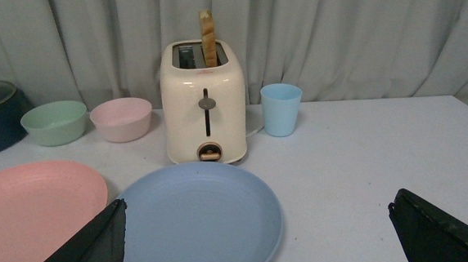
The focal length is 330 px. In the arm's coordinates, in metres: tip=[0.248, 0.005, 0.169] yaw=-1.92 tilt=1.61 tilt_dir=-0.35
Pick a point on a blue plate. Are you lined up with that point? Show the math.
Blue plate: pixel (200, 229)
Going straight down, the gripper lands: below the picture
Gap right in the picture ≈ -0.042 m
Gap up in the picture ≈ 0.241 m
Picture right, in the arm's axes = (cos(yaw), sin(yaw)) = (cos(-1.92), sin(-1.92)) = (-0.342, -0.940)
Picture up, in the arm's axes = (-sin(yaw), cos(yaw)) = (0.940, -0.342)
Move = gap right × picture right + gap up × picture up = -0.042 × (-0.342, -0.940) + 0.241 × (0.940, -0.342) = (0.241, -0.043) m
Goal = tip + move = (0.248, 0.005) + (0.241, -0.043) = (0.489, -0.038) m
Distance to move = √(0.241² + (-0.043)²) = 0.245 m
Lined up (within 0.02 m)? 0.245 ≥ 0.02, so no
